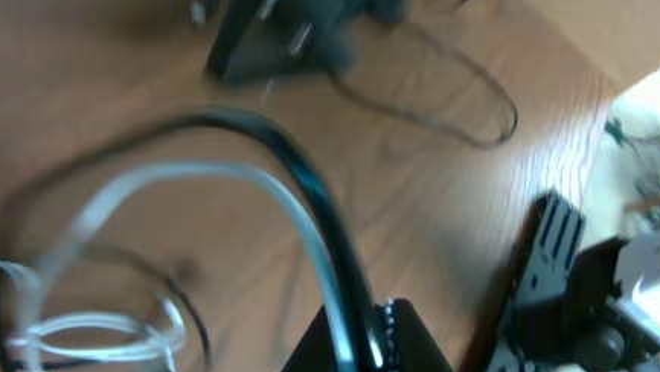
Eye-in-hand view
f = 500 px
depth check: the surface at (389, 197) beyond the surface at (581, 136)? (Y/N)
N.
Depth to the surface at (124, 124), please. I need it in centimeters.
~43.6 cm.
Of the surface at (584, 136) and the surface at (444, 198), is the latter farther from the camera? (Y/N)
N.
